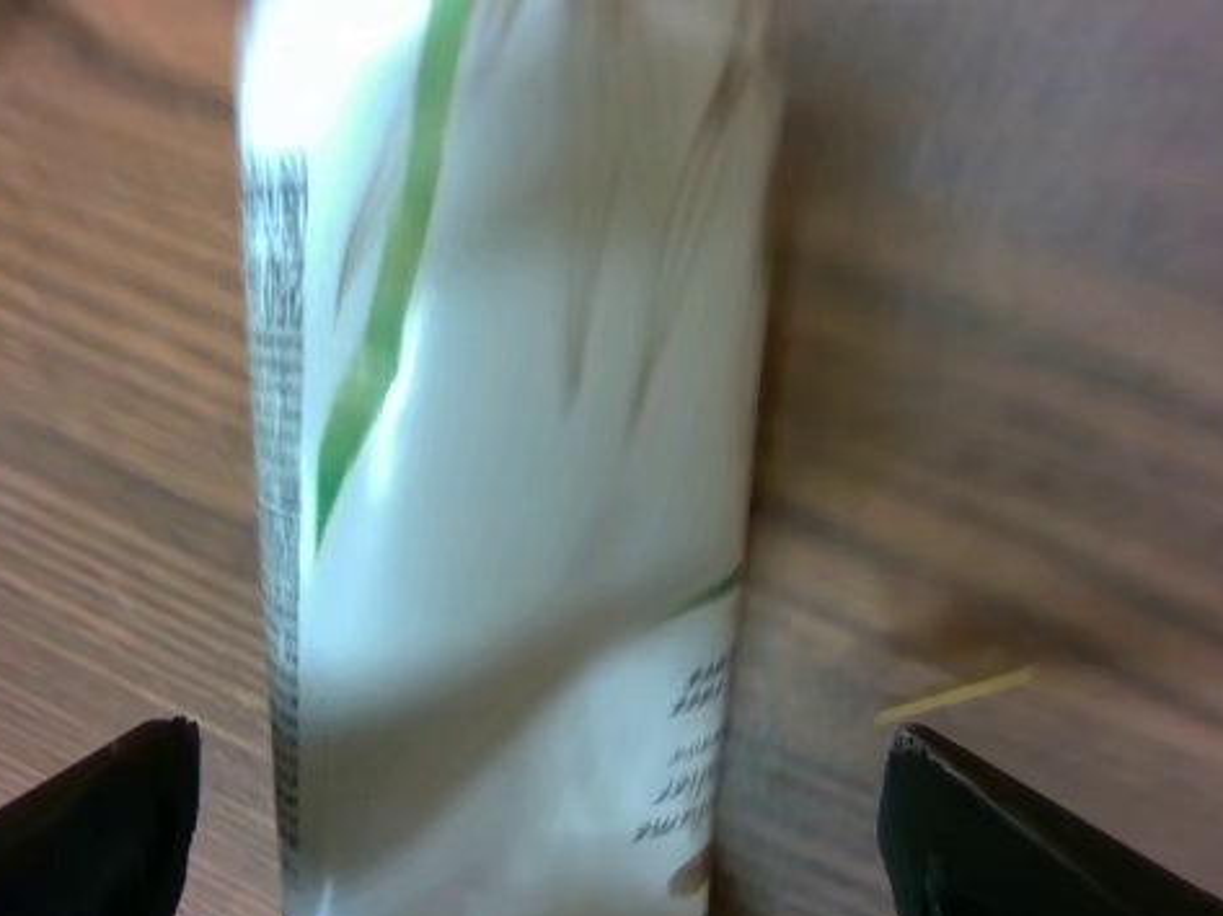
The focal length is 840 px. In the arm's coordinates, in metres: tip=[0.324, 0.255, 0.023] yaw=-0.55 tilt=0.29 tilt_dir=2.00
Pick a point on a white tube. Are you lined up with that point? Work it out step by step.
White tube: pixel (505, 146)
Going straight down, the gripper lands at: (536, 763)
Offset right in the image ≈ -0.002 m
Offset up in the image ≈ 0.066 m
Image right, in the arm's axes = (cos(yaw), sin(yaw)) = (cos(-0.55), sin(-0.55)) = (0.853, -0.523)
Image up, in the arm's axes = (-sin(yaw), cos(yaw)) = (0.523, 0.853)
Move = offset right · image right + offset up · image up = -0.002 · (0.853, -0.523) + 0.066 · (0.523, 0.853) = (0.033, 0.057) m
Target = tip + move = (0.324, 0.255) + (0.033, 0.057) = (0.357, 0.312) m
Distance to move = √(0.033² + 0.057²) = 0.066 m
Lined up (within 0.02 m)? 0.066 ≥ 0.02, so no
